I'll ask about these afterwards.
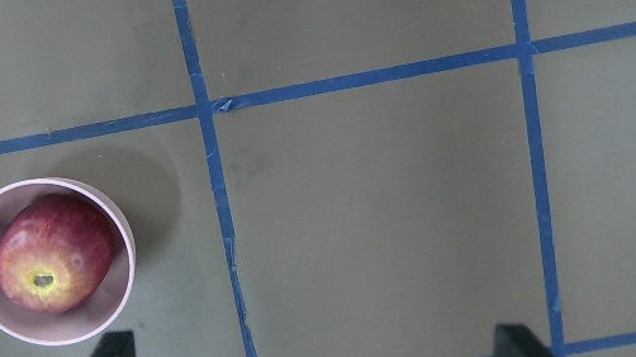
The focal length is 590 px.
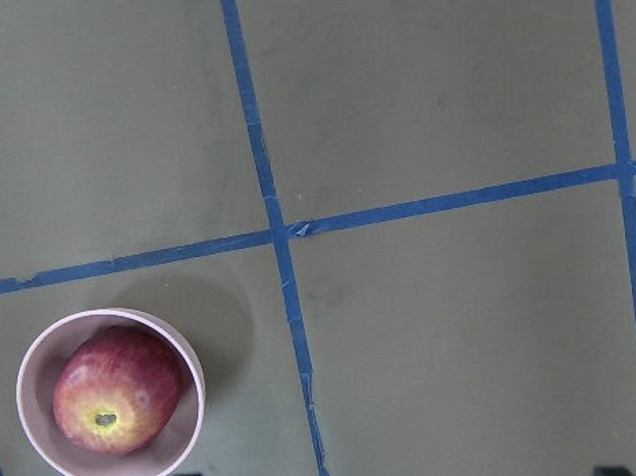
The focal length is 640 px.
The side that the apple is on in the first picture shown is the left.
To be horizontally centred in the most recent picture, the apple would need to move right.
